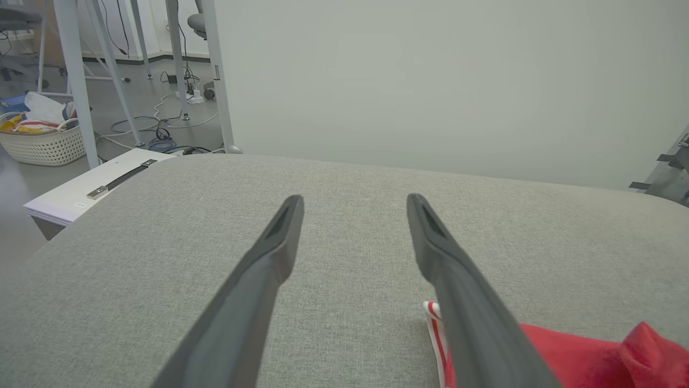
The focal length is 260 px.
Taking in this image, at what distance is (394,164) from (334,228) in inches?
17.76

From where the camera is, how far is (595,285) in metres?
0.28

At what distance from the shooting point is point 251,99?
661 mm

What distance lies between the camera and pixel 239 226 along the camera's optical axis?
12.27 inches

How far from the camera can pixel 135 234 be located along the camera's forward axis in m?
0.30

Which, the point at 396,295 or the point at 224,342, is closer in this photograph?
the point at 224,342

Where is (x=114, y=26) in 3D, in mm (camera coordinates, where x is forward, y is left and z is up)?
(2200, 2011, 1391)

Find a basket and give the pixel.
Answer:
(43, 146)

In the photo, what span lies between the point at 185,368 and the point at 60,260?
1.134ft

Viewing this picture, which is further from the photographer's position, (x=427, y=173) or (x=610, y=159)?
(x=610, y=159)

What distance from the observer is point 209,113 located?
5.279ft

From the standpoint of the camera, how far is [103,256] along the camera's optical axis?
0.27m

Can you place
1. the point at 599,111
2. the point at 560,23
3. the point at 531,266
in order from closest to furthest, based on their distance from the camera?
1. the point at 531,266
2. the point at 560,23
3. the point at 599,111

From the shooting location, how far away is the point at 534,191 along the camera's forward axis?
1.489 ft

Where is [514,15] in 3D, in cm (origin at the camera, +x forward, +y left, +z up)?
(51.1, -34.5, 33.9)

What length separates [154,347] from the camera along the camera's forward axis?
7.83 inches

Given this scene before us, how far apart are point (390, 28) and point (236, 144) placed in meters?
0.50

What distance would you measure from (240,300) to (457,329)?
5.3cm
